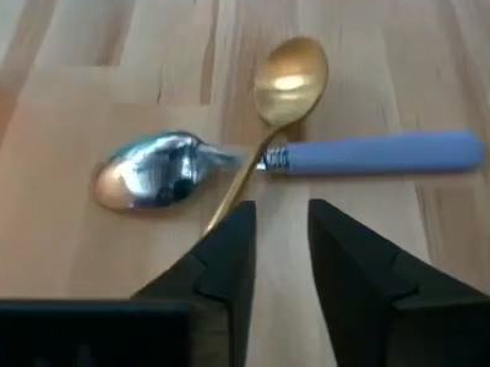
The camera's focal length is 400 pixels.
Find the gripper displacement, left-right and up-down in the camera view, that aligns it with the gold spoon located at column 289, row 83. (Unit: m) 0.007 meters to the right; 0.023 meters up.
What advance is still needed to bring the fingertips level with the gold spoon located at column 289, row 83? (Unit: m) Roughly 0.077 meters.
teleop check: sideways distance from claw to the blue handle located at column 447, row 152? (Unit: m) 0.072 meters to the right.
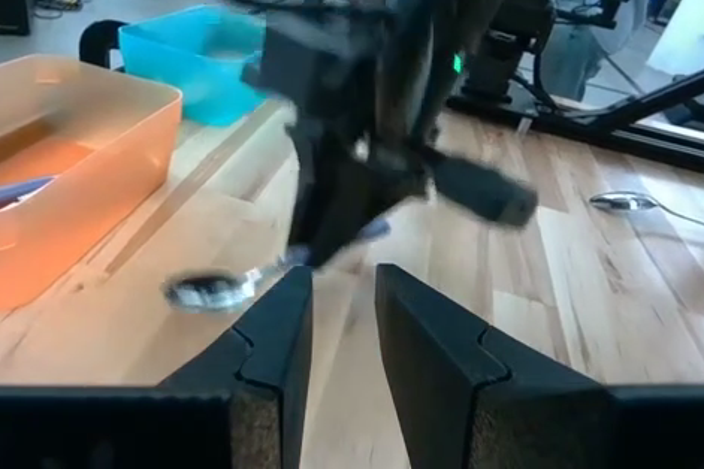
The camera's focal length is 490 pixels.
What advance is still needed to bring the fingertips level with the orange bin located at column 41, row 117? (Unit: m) Roughly 0.282 meters.
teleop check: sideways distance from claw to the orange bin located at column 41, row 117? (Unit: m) 0.219 meters to the left.
